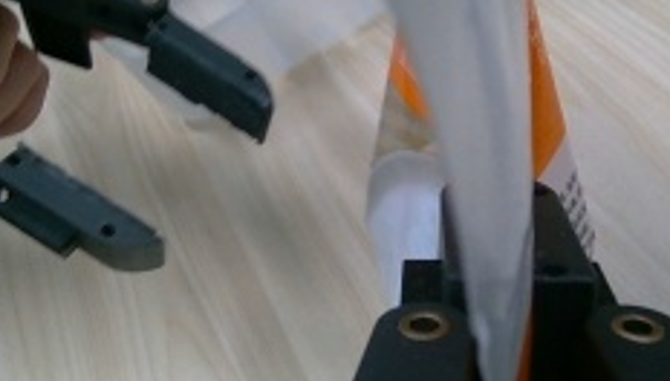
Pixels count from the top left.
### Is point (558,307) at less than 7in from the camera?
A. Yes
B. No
A

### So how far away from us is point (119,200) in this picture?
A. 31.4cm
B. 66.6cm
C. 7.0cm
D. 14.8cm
A

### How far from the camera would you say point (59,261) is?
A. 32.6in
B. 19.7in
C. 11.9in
C

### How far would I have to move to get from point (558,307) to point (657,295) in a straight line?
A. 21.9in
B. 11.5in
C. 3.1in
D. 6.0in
D

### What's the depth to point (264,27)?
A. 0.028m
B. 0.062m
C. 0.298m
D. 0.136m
C

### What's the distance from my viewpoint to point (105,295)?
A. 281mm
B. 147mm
A

